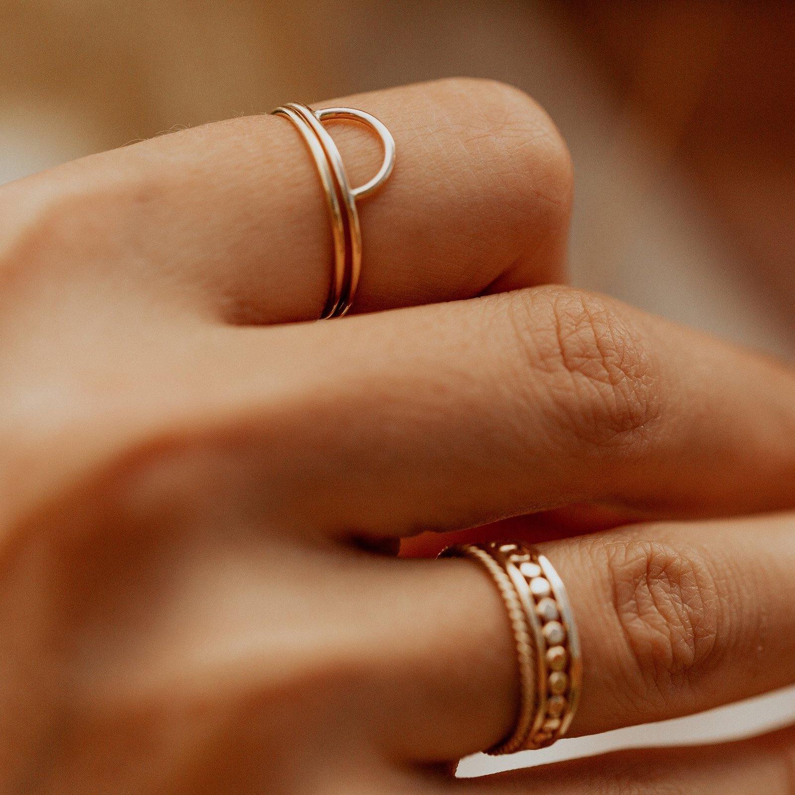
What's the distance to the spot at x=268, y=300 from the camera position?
4.0 in
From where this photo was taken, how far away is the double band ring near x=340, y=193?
4.0 in
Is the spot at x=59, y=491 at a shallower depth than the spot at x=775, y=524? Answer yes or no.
Yes
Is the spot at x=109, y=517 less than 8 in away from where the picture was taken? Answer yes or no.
Yes
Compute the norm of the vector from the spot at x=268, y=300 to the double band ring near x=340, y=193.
0.4 in
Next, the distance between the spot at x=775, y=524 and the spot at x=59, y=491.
2.7 in
